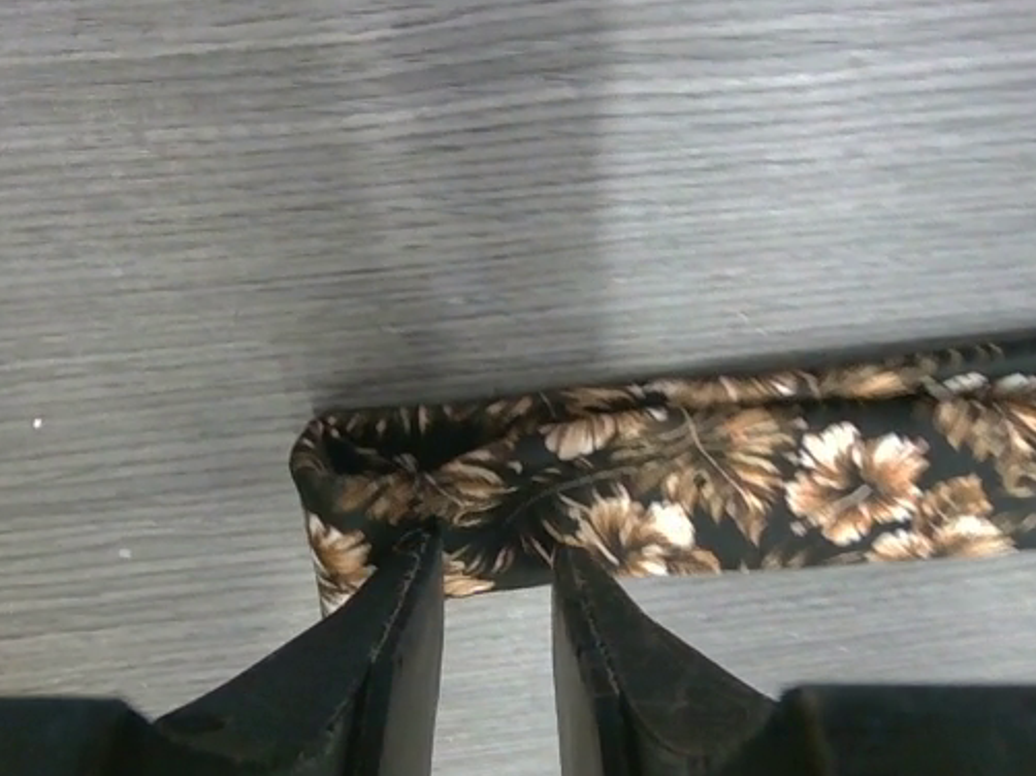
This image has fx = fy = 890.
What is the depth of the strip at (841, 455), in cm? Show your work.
True size ≈ 3.5 cm
Edge pixels: (834, 366), (850, 561)
Size in the image = √((850 − 834)² + (561 − 366)²) = 196 px
Depth = focal length × true size / size in the image = 890 × 3.5 / 196 = 15.9 cm
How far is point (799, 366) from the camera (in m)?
0.151
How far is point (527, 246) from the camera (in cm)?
13.3
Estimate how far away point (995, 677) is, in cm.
21.2
